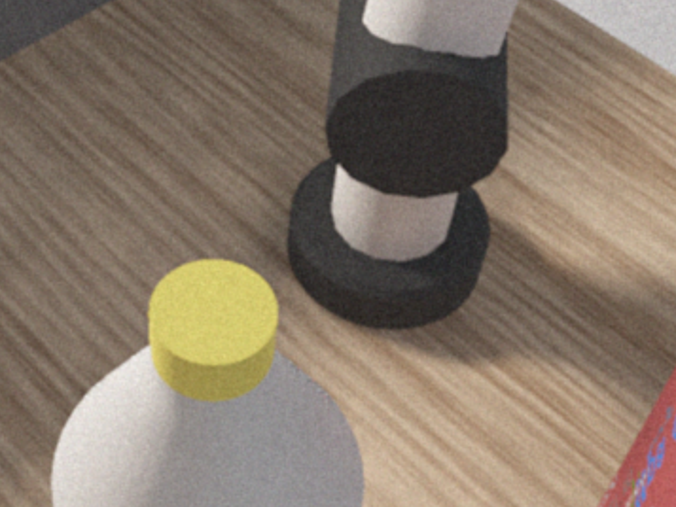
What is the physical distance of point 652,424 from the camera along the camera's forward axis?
472mm

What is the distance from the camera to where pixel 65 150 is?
726 millimetres

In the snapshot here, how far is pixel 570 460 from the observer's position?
62.9cm

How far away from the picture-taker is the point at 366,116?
1.813 ft

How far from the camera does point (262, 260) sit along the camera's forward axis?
2.261ft

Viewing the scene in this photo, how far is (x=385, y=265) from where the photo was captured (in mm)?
650

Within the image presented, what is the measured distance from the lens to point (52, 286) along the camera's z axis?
664 millimetres

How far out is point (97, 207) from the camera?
27.62 inches

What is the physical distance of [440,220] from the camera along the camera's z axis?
64.1cm
